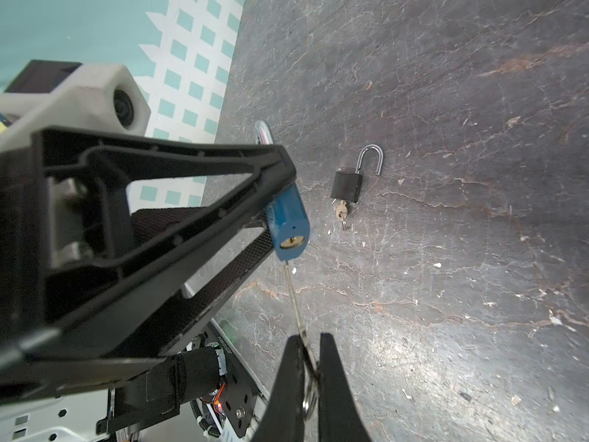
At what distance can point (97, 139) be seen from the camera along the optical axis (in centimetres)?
8.8

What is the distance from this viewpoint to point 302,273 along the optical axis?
308 mm

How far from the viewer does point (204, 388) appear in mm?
371

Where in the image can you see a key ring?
(310,398)

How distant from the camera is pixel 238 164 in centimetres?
9.5

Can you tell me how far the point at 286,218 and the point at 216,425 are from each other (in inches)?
18.47

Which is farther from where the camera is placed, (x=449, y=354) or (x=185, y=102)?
(x=185, y=102)

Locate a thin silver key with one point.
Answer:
(296,302)

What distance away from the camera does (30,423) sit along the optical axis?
0.27m

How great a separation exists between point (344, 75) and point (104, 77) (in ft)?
0.80

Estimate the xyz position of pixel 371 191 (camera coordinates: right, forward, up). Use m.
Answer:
(0.080, 0.247, 0.029)

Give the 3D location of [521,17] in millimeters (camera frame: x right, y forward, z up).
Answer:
(169, 166, 142)

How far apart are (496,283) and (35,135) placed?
24.6 cm

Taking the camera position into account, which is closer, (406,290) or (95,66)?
(95,66)

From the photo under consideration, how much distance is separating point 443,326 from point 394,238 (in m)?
0.08

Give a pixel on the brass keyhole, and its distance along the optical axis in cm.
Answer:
(292,241), 11.1 cm

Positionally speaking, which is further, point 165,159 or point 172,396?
point 172,396

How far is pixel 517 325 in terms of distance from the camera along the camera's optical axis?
155 millimetres

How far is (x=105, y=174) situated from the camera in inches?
3.46

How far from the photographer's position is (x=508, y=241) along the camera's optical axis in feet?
0.53

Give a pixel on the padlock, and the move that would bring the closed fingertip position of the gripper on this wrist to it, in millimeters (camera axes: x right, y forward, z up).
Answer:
(288, 214), offset (-8, 2, 50)
